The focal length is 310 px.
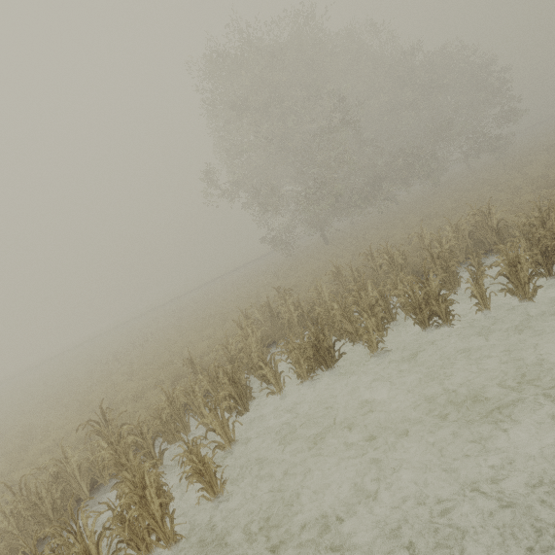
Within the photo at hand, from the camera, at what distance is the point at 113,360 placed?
19713 mm

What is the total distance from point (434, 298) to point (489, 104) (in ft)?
94.6

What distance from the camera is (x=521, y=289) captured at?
7867 millimetres

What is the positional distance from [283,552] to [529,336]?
6.79 m

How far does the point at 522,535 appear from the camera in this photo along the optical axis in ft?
13.5

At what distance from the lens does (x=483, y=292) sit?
315 inches

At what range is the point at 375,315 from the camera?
9.44m

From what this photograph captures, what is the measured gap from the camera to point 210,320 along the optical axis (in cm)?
1887

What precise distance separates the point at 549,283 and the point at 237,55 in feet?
64.8

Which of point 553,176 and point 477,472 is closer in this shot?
point 477,472

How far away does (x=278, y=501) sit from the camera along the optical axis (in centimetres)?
604

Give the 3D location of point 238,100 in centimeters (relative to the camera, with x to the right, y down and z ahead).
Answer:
(-257, -1147, 1996)

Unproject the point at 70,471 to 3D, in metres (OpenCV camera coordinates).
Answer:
(-5.16, 4.83, 7.59)

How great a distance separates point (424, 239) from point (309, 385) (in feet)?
24.7

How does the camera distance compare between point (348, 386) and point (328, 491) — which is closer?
point (328, 491)

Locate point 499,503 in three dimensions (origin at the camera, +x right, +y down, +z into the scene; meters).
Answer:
(3.10, 3.18, 4.53)

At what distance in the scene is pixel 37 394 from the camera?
2123 centimetres

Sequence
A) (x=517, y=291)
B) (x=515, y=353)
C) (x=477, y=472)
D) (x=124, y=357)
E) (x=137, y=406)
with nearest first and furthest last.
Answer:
(x=477, y=472) → (x=515, y=353) → (x=517, y=291) → (x=137, y=406) → (x=124, y=357)

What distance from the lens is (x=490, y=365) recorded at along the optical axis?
7.05m

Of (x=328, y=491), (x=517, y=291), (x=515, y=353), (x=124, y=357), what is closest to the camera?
(x=328, y=491)

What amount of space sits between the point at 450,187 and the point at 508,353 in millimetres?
24187

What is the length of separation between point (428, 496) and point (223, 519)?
12.5 ft

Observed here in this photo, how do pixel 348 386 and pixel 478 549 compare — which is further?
pixel 348 386
